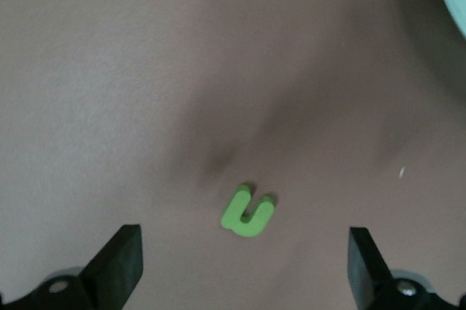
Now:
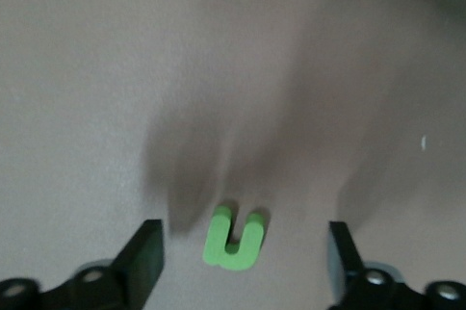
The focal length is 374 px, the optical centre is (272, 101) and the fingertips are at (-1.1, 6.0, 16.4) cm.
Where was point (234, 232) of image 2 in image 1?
[248, 206]
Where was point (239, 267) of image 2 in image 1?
[247, 234]
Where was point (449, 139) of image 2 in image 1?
[419, 174]
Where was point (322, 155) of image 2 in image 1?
[327, 163]
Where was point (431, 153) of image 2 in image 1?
[407, 182]
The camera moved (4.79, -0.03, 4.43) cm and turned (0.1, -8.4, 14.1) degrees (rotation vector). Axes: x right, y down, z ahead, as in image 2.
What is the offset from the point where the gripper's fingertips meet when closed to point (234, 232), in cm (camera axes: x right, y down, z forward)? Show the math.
In image 1: (248, 206)
Lens distortion: small
With the camera's turn undone = (248, 206) rotated by (-0.1, 8.4, -14.1) degrees = (329, 203)
Shift in x = 329 - 234 = 95 px
Pixels from centre = 329 - 272 = 57 px
Depth = (focal length · move right - pixels from centre · move ahead) / shift = (374 · 4.79 - 57 · 4.43) / 95 = (1791.46 - 252.51) / 95 = 1538.95 / 95 = 16.2 cm
Right of the camera = (x - centre x) · depth / focal length = (234 - 272) · 16.2 / 374 = -1.6 cm
Down from the camera = (y - centre y) · depth / focal length = (232 - 101) · 16.2 / 374 = 5.7 cm
Offset = (right, down, depth) - fingertips = (-1.6, 5.7, 16.2) - (-1.1, 6.0, 16.4) = (-0.5, -0.3, -0.2) cm
Would closing now pinch that exact spot? yes
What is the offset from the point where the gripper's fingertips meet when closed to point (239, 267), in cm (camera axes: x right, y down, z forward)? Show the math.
In image 1: (247, 234)
Lens distortion: small
With the camera's turn undone = (247, 234) rotated by (-0.1, 8.4, -14.1) degrees = (335, 231)
Shift in x = 335 - 239 = 96 px
Pixels from centre = 335 - 272 = 63 px
Depth = (focal length · move right - pixels from centre · move ahead) / shift = (374 · 4.79 - 63 · 4.43) / 96 = (1791.46 - 279.09) / 96 = 1512.37 / 96 = 15.8 cm
Right of the camera = (x - centre x) · depth / focal length = (239 - 272) · 15.8 / 374 = -1.4 cm
Down from the camera = (y - centre y) · depth / focal length = (267 - 101) · 15.8 / 374 = 7.0 cm
Offset = (right, down, depth) - fingertips = (-1.4, 7.0, 15.8) - (-1.1, 6.0, 16.4) = (-0.3, 1.0, -0.6) cm
Would closing now pinch that exact spot? yes
